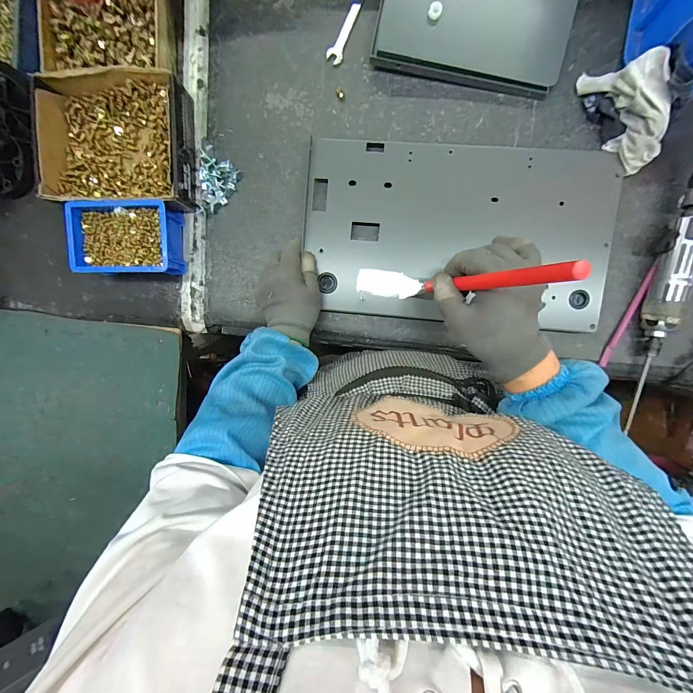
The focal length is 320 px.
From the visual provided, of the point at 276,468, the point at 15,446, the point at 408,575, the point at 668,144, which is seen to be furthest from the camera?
the point at 15,446

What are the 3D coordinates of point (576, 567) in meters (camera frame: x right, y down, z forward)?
(0.107, 0.103, 0.148)

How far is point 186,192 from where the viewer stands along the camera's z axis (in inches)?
17.89

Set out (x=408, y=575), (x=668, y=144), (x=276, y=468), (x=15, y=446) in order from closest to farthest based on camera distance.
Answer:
(x=408, y=575)
(x=276, y=468)
(x=668, y=144)
(x=15, y=446)

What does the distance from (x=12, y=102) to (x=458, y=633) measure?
757 mm

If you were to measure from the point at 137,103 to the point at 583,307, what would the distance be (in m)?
0.70

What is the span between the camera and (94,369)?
0.51 metres

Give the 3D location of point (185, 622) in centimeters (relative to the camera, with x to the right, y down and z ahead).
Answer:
(-7.1, 12.2, 14.0)

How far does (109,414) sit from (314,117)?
565 mm

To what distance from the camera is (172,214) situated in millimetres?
477

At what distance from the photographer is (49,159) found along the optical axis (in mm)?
461

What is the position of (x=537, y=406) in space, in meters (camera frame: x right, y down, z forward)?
(0.171, 0.054, 0.284)

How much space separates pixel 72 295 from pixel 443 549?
623 mm

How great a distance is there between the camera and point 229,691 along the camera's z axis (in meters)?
0.12

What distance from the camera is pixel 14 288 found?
504mm

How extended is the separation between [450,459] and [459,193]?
386 mm

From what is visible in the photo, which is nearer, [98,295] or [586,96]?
[586,96]

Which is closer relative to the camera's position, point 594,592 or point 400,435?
point 594,592

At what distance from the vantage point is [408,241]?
45.3cm

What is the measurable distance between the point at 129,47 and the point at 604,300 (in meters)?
0.78

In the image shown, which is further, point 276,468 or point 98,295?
point 98,295

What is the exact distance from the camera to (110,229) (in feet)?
1.50

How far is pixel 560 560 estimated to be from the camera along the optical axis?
0.15 metres
